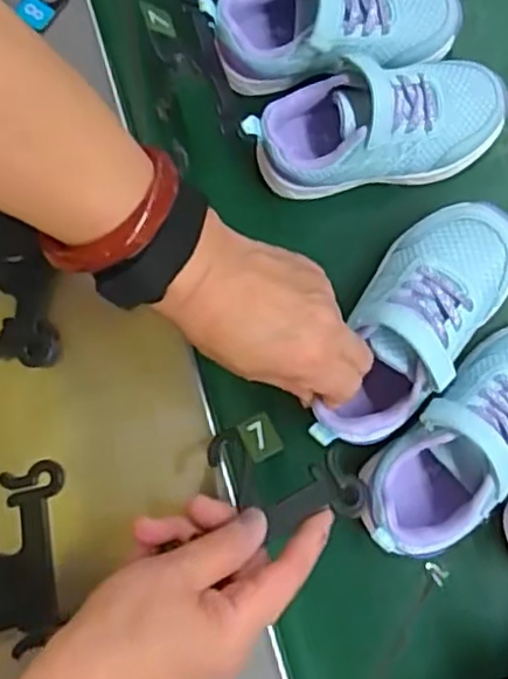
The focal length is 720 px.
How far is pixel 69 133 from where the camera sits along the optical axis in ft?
0.903

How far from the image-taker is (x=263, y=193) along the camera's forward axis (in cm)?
47.2

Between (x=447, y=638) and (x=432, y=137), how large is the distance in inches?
11.74

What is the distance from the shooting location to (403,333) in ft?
1.237

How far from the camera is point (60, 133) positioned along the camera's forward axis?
0.273 metres

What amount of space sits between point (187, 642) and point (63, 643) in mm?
51

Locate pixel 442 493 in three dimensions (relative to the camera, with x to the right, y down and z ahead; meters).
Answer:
(0.112, 0.088, 0.438)

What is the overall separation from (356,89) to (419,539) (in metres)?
0.258

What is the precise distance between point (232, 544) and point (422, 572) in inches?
5.85

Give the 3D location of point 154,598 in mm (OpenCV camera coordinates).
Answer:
(-41, 108, 339)

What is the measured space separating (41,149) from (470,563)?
0.342 m

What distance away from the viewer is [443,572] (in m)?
0.452

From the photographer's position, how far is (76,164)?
0.936 ft

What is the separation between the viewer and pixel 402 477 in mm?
433

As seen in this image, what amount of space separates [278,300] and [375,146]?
0.426 feet

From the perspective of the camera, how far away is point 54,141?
0.274 metres

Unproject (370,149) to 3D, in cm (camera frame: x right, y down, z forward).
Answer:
(7.0, -11.5, 41.5)

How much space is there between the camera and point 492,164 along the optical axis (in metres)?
0.460
